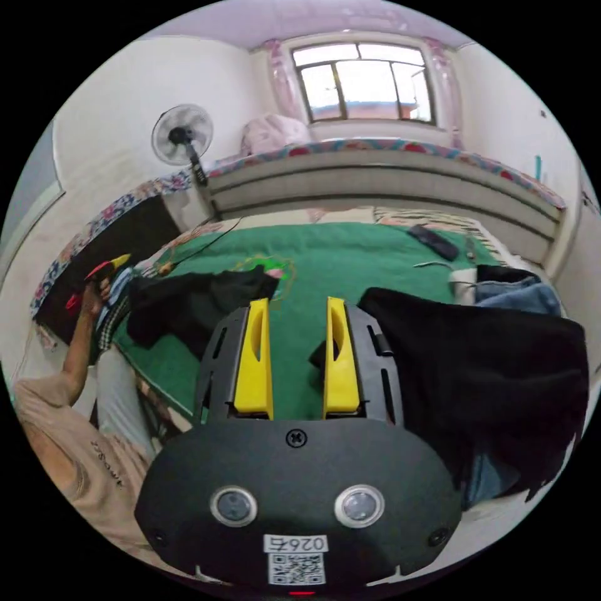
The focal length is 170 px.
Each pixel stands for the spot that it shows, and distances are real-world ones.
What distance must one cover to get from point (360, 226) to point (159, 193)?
5.018ft

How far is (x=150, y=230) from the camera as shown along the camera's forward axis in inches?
38.28

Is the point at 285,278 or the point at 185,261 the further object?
the point at 185,261

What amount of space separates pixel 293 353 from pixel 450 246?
0.592 m

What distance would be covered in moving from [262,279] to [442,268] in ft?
1.717

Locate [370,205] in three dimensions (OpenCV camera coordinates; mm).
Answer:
(527, -756, 1165)

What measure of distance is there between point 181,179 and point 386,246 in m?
1.747

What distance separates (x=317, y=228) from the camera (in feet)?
2.104

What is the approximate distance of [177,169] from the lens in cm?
105.2

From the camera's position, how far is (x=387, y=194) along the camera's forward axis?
1056 mm

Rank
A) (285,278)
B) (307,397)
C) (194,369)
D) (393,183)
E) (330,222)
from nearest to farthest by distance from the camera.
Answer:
(307,397), (194,369), (285,278), (330,222), (393,183)

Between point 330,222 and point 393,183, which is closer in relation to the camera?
point 330,222

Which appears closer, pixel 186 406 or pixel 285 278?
pixel 186 406

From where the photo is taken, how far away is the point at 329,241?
0.571m

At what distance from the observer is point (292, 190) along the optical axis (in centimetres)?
126.5

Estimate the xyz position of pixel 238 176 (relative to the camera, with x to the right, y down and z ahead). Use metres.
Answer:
(-0.556, -1.117, 1.255)

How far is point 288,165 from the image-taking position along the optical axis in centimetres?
110.3

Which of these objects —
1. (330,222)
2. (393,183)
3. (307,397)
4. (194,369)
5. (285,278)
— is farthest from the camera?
(393,183)

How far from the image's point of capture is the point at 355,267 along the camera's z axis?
46.7 centimetres

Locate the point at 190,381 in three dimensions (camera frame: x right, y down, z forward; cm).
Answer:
(-25.8, 18.0, 33.3)

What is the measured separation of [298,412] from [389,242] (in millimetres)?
539

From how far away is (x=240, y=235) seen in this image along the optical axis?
758 mm

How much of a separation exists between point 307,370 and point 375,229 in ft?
1.741
